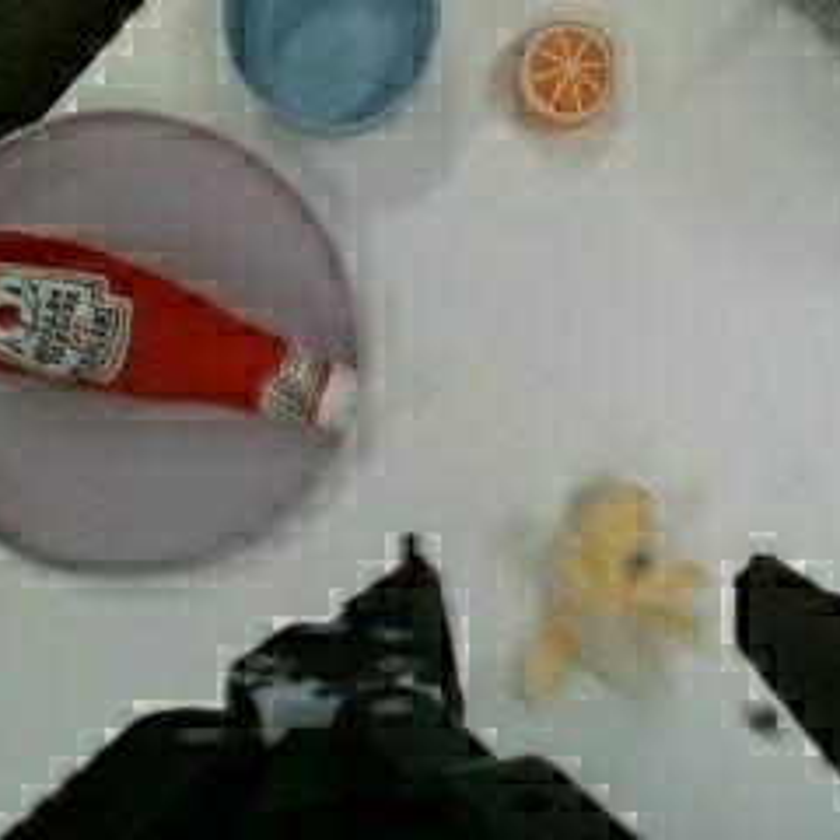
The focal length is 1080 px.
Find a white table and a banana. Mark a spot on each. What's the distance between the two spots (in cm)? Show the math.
White table: at (712, 316), depth: about 59.4 cm
Banana: at (607, 586), depth: about 59.1 cm
Offset across the image: about 15.8 cm
Depth offset = 59.4 - 59.1 = 0.3 cm
Total distance = sqrt(offset across the image^2 + depth offset^2) = sqrt(15.8^2 + 0.3^2) = 15.8 cm
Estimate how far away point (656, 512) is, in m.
0.591
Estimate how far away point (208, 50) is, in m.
0.587
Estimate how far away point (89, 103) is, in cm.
58.7
